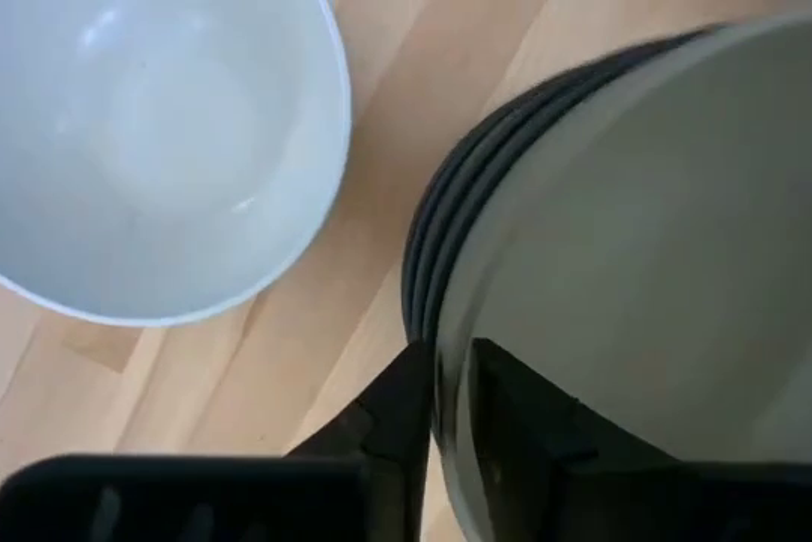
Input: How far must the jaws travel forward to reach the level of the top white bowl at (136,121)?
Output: Approximately 13.1 cm.
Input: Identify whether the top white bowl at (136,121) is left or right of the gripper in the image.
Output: Left.
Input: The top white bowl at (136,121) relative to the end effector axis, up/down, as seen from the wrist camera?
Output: Up: 4.7 cm.
